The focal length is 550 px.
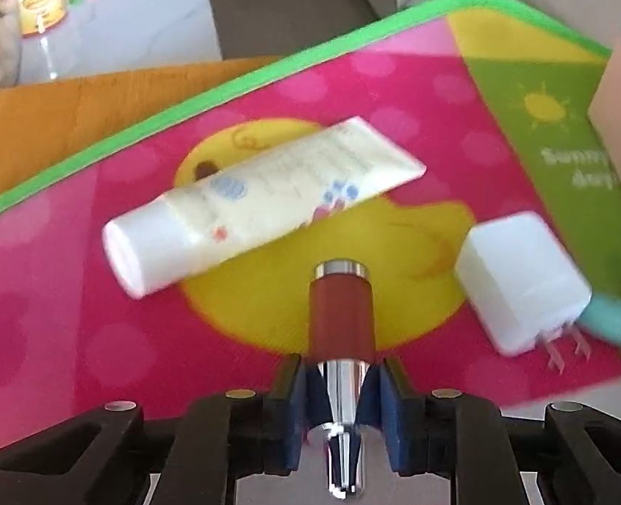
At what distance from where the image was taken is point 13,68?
37.6 cm

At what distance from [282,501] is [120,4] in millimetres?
615

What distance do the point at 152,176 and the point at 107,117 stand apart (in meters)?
0.07

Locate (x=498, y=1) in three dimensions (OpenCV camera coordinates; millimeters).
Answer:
(121, -164, 317)

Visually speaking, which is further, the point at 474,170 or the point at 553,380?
the point at 474,170

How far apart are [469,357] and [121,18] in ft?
1.83

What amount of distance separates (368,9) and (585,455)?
147.9cm

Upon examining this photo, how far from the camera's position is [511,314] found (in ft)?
0.57

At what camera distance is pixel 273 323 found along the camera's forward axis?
0.18m

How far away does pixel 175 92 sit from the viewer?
0.921 ft

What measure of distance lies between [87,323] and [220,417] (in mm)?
104

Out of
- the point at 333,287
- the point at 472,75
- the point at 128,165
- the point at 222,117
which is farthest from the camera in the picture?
the point at 472,75

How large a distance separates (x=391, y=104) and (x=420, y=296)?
113mm

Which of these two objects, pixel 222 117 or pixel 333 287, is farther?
pixel 222 117

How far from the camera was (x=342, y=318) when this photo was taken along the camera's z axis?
15.1cm

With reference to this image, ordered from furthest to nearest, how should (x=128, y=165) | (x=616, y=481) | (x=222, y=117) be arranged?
(x=222, y=117)
(x=128, y=165)
(x=616, y=481)

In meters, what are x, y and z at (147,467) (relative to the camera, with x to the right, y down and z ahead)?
(-0.029, 0.038, 0.090)

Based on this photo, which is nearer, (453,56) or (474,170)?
(474,170)

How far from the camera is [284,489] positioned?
0.483 ft

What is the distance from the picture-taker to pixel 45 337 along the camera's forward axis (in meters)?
0.17

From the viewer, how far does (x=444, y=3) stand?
309mm

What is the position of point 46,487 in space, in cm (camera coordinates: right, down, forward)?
(-3.8, 3.4, 6.7)

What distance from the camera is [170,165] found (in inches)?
8.89
